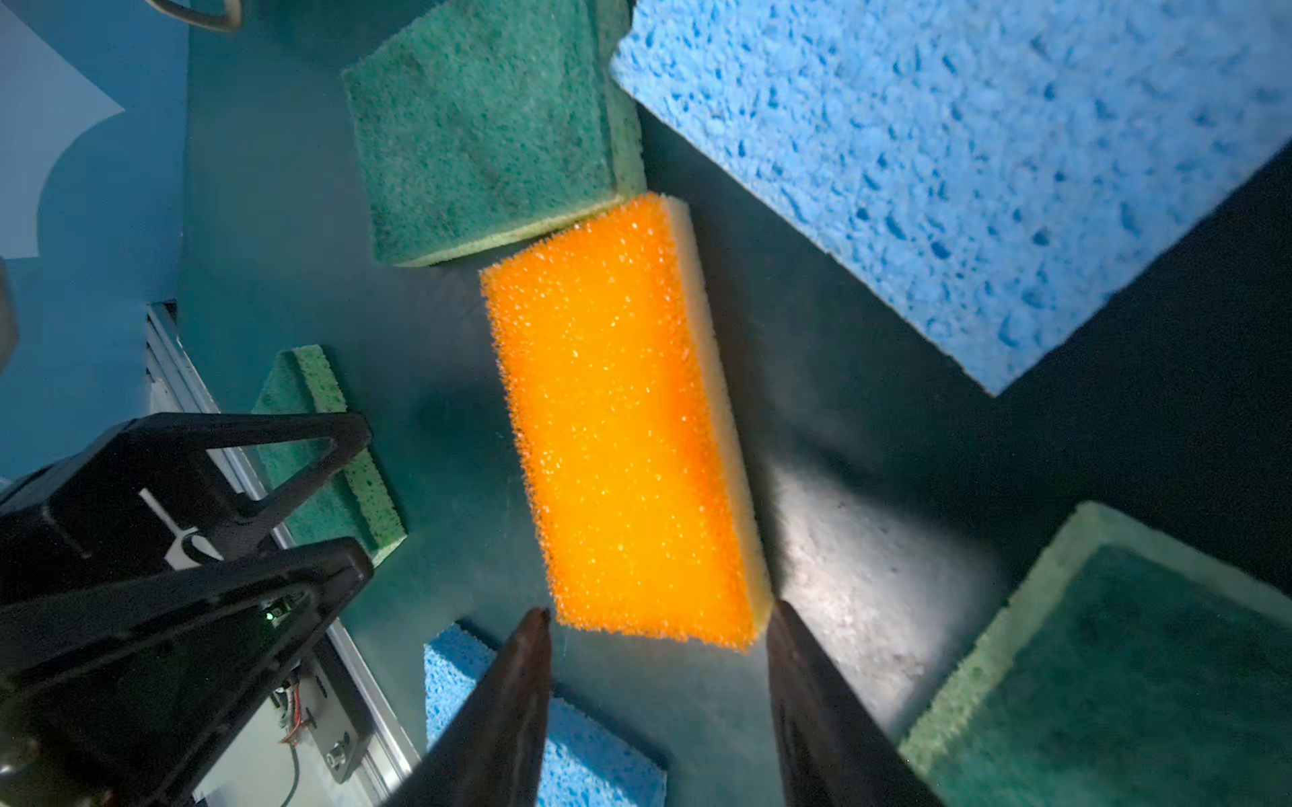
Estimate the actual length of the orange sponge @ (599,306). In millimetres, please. 108 mm
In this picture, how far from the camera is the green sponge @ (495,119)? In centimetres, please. 13.7 cm
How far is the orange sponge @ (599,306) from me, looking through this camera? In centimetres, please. 12.1 cm
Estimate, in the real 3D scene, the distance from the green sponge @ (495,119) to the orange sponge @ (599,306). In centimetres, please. 6.6 cm
